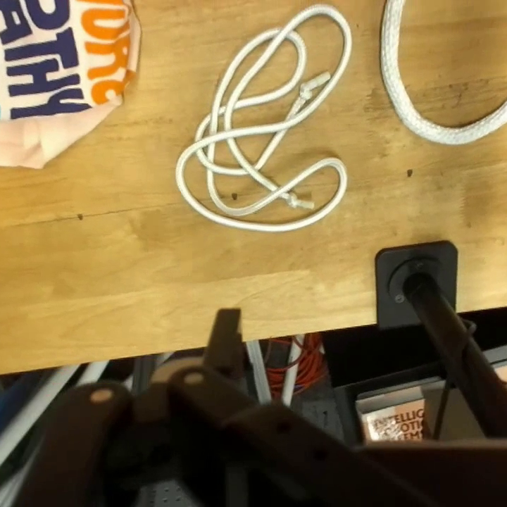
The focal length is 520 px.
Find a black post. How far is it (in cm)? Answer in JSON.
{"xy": [503, 421], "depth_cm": 31.4}
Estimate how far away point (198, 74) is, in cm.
40.7
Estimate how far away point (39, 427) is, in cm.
99.3
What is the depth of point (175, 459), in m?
0.115
